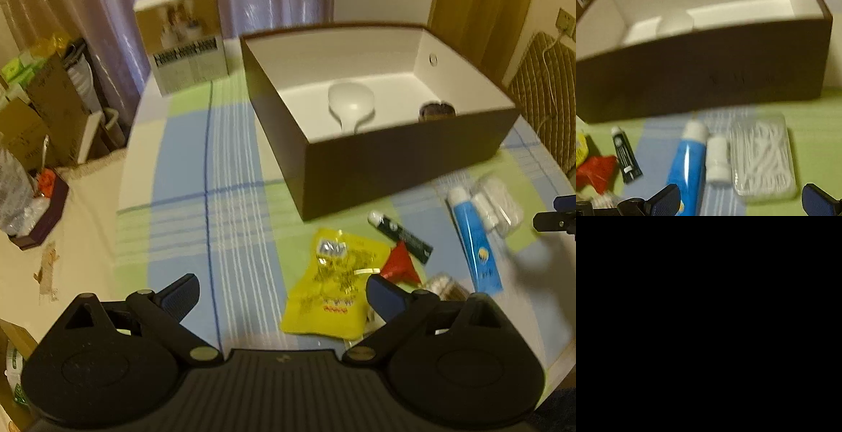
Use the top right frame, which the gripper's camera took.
The camera depth at the small white bottle at (718, 159) is 23.6 cm.
When the small dark tube at (626, 154) and the point at (735, 174) are compared by camera distance, the farther is the small dark tube at (626, 154).
Of the pair the point at (587, 32) and the point at (587, 174), the one farther out is the point at (587, 32).
The distance from the camera to the point at (694, 129) is 26.2 cm.
The estimated depth of the red funnel at (594, 172) from the camera is 26.1 cm.
The distance separating the red funnel at (594, 172) and the brown box at (706, 77) is roughly 17.3 cm.
